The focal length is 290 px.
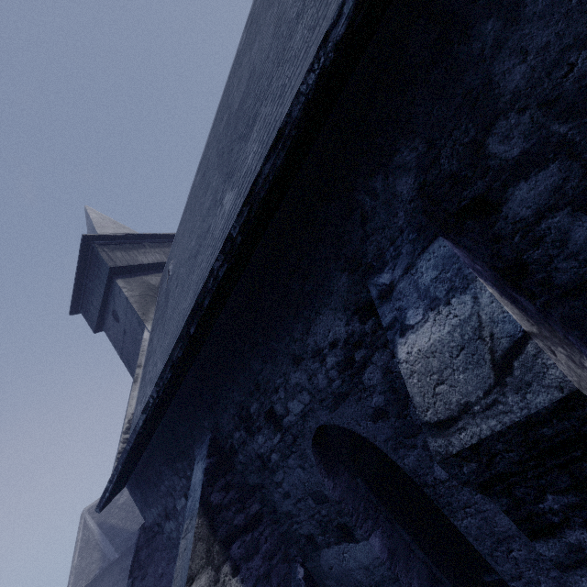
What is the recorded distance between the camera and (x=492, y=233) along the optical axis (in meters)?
2.02

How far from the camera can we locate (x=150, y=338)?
9.40 metres

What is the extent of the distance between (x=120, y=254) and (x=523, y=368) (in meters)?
13.0

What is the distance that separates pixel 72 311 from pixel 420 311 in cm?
1534

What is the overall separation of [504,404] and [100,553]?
30.8 metres

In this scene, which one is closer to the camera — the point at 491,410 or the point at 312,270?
the point at 491,410

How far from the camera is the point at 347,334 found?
2840mm

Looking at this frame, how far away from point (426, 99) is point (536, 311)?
62.9 inches

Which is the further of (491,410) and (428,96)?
(428,96)

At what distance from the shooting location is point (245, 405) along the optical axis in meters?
3.97

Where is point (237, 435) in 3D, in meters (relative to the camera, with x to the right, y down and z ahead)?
(-0.81, 2.04, 4.22)

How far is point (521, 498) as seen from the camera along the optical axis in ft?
4.25

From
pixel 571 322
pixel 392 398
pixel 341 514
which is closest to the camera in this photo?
pixel 571 322

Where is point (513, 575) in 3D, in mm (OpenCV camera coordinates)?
(1794, 2303, 2396)

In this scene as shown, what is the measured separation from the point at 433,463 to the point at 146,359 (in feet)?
28.5

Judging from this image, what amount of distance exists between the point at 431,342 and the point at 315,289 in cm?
142

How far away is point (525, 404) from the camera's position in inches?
46.0

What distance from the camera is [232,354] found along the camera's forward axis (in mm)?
3912

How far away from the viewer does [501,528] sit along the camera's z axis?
2377 mm

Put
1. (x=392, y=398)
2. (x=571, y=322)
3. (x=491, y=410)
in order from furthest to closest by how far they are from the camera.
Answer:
1. (x=392, y=398)
2. (x=571, y=322)
3. (x=491, y=410)

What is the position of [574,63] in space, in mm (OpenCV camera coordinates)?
(1577, -1289, 1646)

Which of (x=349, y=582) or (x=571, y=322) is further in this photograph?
(x=349, y=582)

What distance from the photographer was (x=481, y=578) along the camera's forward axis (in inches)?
116
